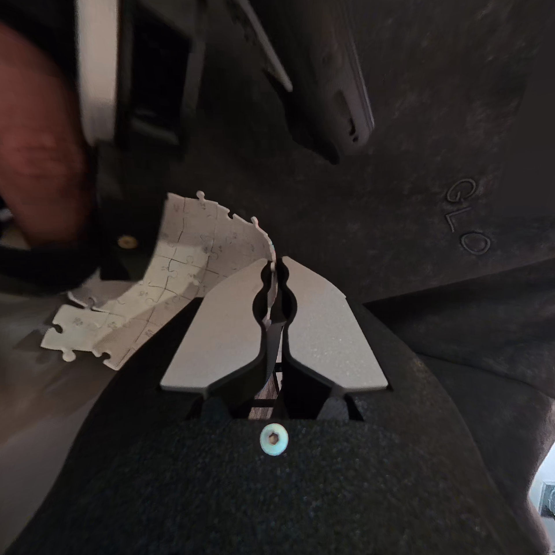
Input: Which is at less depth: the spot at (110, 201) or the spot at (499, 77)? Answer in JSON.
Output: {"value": "spot at (110, 201)"}
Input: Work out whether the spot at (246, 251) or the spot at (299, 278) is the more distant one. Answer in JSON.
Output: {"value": "spot at (246, 251)"}
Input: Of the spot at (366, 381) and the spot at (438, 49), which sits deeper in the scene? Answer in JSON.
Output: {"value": "spot at (438, 49)"}
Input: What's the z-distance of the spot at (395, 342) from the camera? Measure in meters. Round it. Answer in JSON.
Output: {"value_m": 0.08}
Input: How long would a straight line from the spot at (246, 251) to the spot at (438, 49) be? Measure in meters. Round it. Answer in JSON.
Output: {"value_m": 0.20}
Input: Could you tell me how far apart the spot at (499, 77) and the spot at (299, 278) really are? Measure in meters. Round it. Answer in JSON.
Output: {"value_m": 0.22}
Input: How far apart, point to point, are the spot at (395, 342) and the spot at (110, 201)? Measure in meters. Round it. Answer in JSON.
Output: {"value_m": 0.09}
